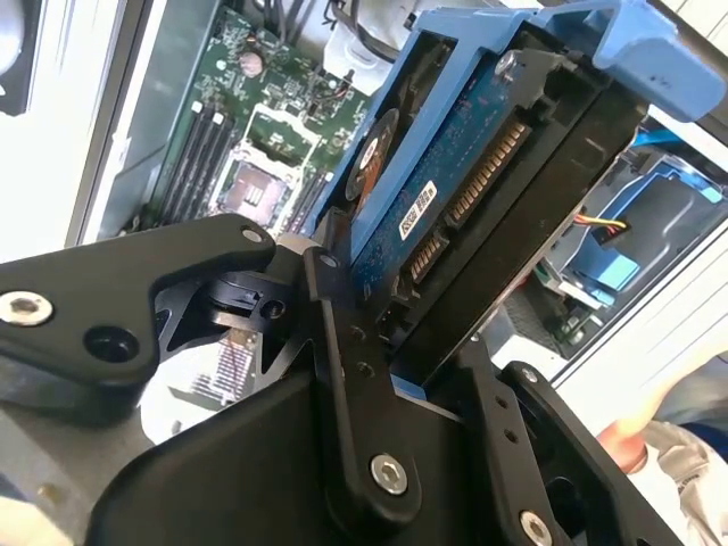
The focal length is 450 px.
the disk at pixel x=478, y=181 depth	9.5 centimetres.
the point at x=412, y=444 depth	8.3 centimetres.
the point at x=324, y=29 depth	40.5 centimetres.
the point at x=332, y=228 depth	15.0 centimetres.
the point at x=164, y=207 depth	48.1 centimetres.
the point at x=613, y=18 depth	7.6 centimetres.
